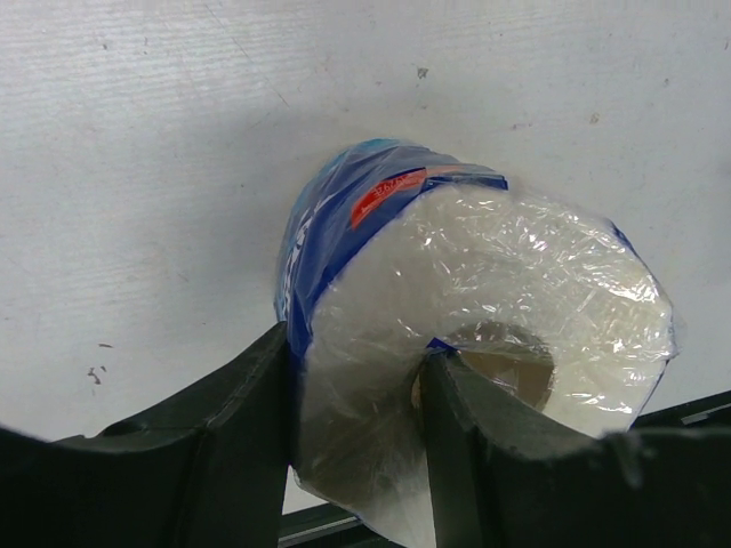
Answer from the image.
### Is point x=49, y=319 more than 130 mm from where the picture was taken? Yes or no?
yes

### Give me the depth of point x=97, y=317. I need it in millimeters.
219 mm from the camera.

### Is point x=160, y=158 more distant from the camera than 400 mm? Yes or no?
no

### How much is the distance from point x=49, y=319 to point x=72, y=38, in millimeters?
About 114 mm, straight-line.

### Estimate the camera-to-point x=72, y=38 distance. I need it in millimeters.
The camera is 185 mm from point x=72, y=38.

